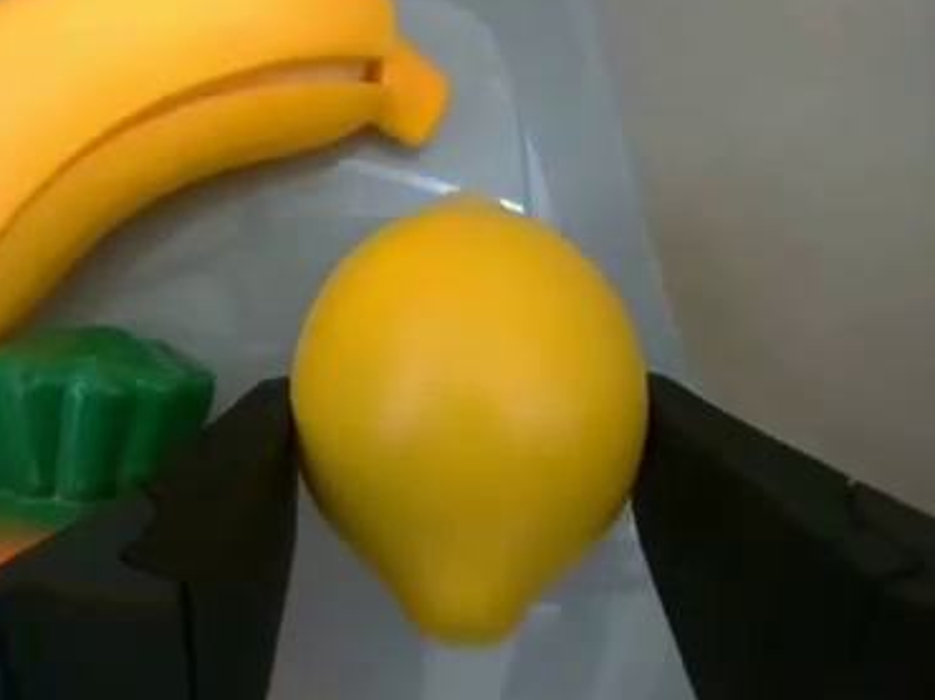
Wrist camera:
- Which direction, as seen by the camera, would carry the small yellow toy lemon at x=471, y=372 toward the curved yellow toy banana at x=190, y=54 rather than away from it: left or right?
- left
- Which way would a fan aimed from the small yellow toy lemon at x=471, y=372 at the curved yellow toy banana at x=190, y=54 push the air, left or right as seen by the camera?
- left
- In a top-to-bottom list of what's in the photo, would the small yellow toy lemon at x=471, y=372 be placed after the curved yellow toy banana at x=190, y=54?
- yes
